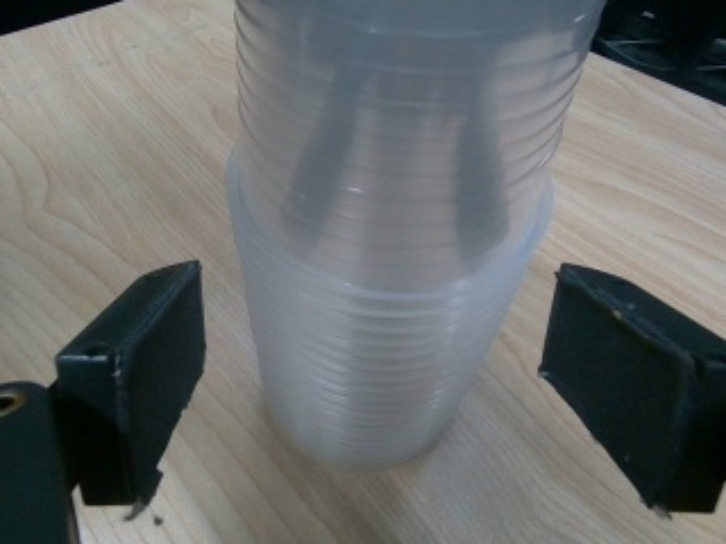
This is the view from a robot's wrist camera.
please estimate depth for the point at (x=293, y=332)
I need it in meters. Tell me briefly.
Around 0.110 meters.
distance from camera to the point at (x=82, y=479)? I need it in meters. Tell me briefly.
It's roughly 0.067 meters from the lens.
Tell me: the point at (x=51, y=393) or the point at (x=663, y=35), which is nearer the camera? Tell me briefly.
It looks like the point at (x=51, y=393) is nearer.
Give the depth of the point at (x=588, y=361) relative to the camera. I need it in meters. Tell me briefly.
That's 0.090 meters.
